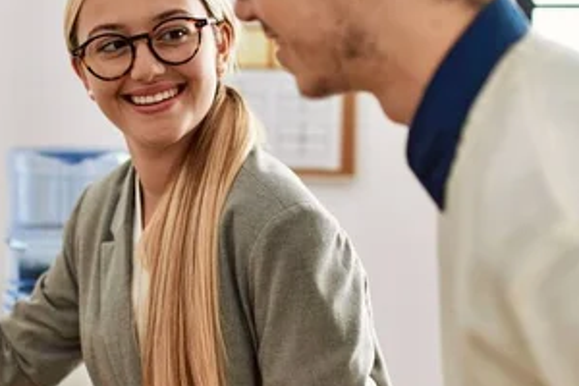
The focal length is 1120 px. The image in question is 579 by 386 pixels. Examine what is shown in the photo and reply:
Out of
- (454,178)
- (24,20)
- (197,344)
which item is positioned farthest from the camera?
(24,20)

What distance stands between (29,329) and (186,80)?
53 centimetres

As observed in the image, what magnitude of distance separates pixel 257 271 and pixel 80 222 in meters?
0.42

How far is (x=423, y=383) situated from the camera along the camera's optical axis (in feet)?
10.00

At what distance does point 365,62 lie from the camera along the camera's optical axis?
3.22 ft

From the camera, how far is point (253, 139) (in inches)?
61.4

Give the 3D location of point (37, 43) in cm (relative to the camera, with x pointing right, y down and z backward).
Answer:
(-63, -38, -276)

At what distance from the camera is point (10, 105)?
8.48ft

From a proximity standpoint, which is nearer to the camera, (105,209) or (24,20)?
(105,209)

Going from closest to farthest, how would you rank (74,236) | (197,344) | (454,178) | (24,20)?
(454,178)
(197,344)
(74,236)
(24,20)

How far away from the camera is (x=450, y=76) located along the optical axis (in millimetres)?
925

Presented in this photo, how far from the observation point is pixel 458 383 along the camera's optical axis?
89cm

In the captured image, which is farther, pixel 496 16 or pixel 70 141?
pixel 70 141

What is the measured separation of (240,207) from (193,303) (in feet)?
0.46

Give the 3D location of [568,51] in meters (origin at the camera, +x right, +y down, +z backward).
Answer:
(0.22, -0.11, -0.89)

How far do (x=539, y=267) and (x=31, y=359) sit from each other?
46.6 inches

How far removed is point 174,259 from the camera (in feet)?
4.90

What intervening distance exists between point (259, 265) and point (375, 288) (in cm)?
161

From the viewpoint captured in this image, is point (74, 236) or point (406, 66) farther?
point (74, 236)

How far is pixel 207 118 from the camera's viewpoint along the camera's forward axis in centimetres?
158

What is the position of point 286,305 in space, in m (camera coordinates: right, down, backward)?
(0.00, 0.14, -1.43)

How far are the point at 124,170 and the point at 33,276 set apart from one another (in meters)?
0.82

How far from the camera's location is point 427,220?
3.00 metres
